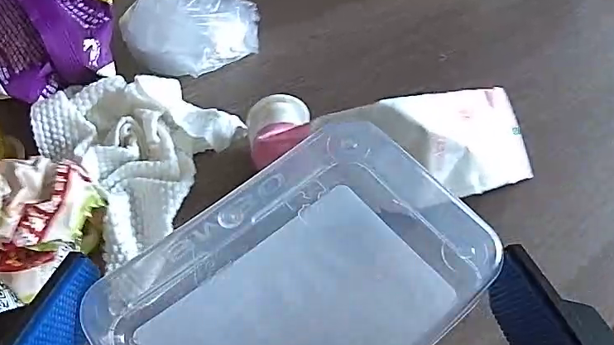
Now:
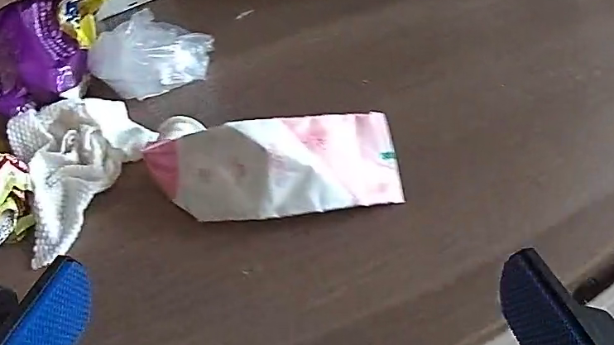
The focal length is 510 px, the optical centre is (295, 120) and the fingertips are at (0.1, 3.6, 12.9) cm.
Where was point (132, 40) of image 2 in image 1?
[185, 5]
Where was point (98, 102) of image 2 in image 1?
[153, 80]
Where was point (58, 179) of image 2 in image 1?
[117, 180]
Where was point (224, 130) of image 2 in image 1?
[379, 110]
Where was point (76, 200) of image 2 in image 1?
[159, 207]
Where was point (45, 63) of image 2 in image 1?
[76, 32]
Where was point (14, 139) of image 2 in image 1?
[40, 132]
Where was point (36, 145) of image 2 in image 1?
[72, 138]
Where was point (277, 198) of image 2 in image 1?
[438, 184]
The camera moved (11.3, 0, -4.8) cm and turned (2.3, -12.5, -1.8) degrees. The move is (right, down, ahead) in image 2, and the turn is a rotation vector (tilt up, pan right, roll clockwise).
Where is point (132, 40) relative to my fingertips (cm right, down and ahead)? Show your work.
Match in image 1: (185, 5)
Lens distortion: small
Corrected for the turn = (185, 5) rotated by (-2.3, 12.5, 1.8) degrees = (302, 27)
Shift in x = 302 - 132 = 170 px
Pixels from centre = 302 - 295 = 7 px
Depth = (focal length * move right - pixels from centre * move ahead) / shift = (510 * 11.3 - 7 * (-4.8)) / 170 = (5763 - (-33.6)) / 170 = 5796.6 / 170 = 34.1 cm
Right of the camera ~ -11.4 cm
Down from the camera ~ -5.6 cm
Offset = (right, down, depth) - fingertips = (-11.4, -5.6, 34.1) - (0.1, 3.6, 12.9) = (-11.5, -9.2, 21.2) cm
Is that point where the fingertips would close? no
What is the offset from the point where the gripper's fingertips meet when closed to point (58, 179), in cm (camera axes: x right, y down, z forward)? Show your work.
Match in image 1: (117, 180)
Lens distortion: too large to triangulate
Depth ~ 28.5 cm
Right of the camera ~ -14.4 cm
Down from the camera ~ 3.6 cm
Offset = (right, down, depth) - fingertips = (-14.4, 3.6, 28.5) - (0.1, 3.6, 12.9) = (-14.5, 0.0, 15.6) cm
Is that point where the fingertips would close? no
